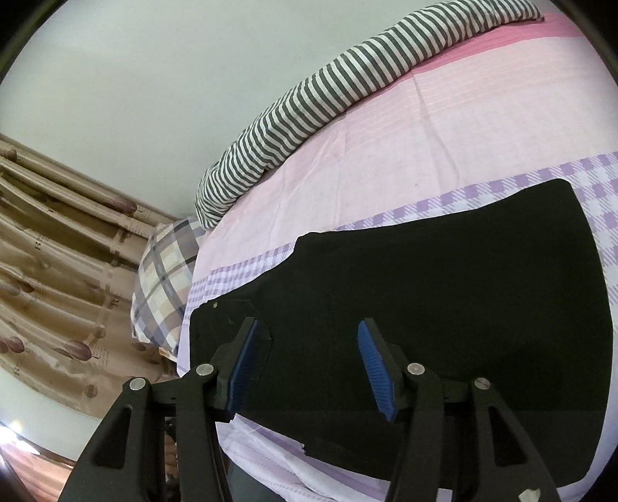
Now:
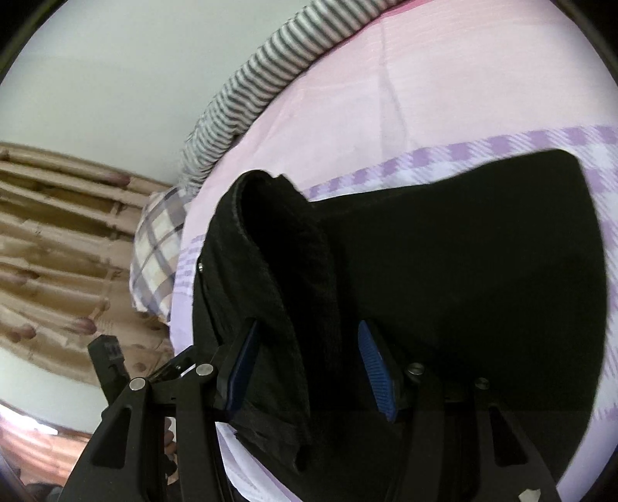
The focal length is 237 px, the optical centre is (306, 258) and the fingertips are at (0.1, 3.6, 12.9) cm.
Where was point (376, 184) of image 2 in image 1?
[413, 217]
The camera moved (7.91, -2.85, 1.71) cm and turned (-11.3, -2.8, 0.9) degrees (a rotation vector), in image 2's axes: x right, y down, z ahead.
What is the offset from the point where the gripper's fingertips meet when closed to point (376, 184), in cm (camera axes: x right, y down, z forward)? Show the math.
In image 1: (413, 217)
Lens distortion: too large to triangulate
Depth by eye ≈ 15.0 cm
Right of the camera ≈ 4.7 cm
Down from the camera ≈ -5.0 cm
Offset = (right, down, depth) − fingertips = (4.7, -5.0, 15.0) − (0.1, 3.6, 12.9) = (4.6, -8.6, 2.1) cm
Between the fingers? no
